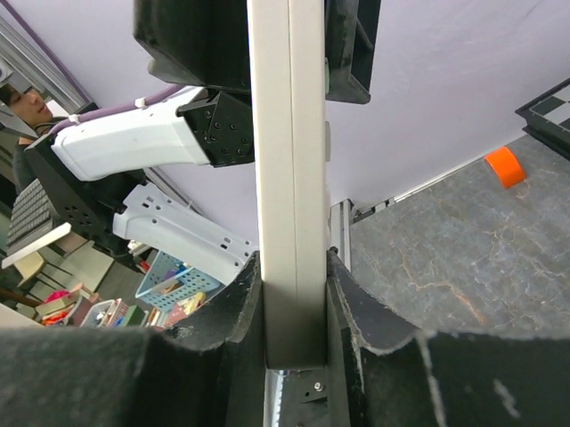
If you stretched a string from point <271, 211> straight to point <280, 123>, how long would it be?
Answer:
2.4 cm
Relative to the camera, is point <280, 123> farther off than point <99, 321>? Yes or no?
Answer:
No
camera distance: point <565, 58> less than point <222, 319>? Yes or no?
Answer:
No
